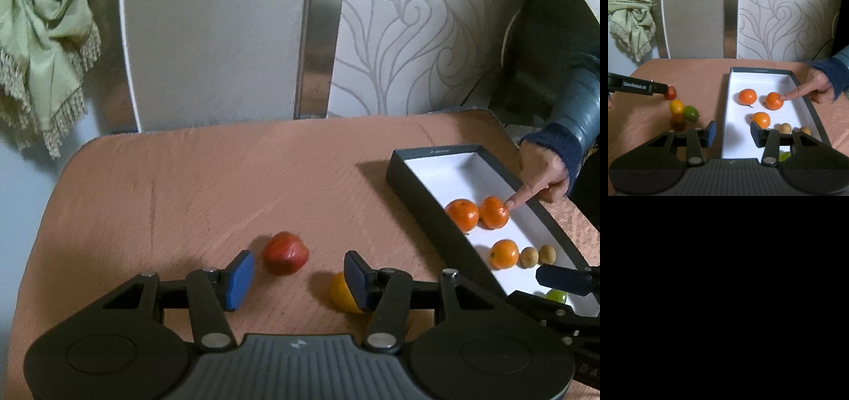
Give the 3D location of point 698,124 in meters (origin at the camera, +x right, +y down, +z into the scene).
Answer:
(-0.060, 0.052, 0.243)

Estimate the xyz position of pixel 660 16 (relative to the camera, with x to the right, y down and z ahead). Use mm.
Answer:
(-315, -361, 429)

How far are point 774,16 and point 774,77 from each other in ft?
1.06

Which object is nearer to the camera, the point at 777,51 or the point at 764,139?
the point at 764,139

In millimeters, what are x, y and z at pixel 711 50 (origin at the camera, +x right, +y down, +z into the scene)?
(-76, -211, 533)

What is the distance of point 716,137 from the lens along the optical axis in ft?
0.73

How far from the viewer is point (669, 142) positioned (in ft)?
0.23

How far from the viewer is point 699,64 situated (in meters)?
0.44

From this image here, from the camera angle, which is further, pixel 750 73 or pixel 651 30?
pixel 651 30

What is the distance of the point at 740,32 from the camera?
0.52 metres

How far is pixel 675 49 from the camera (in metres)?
0.55

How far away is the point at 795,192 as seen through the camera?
33 mm

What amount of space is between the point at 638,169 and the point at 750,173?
5.3 centimetres

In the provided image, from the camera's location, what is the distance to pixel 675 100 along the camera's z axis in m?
0.25

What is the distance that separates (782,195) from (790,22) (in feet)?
2.03

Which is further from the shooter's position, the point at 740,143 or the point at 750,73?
the point at 750,73

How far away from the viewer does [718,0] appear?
0.39 meters

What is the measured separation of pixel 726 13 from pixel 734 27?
0.07m

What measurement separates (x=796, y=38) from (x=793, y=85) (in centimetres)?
34.4

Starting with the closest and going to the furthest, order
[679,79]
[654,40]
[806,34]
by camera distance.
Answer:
1. [679,79]
2. [806,34]
3. [654,40]

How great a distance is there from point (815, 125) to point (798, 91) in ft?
0.24

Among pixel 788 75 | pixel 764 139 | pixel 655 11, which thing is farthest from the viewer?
pixel 655 11

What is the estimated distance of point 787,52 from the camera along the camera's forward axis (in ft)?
1.80
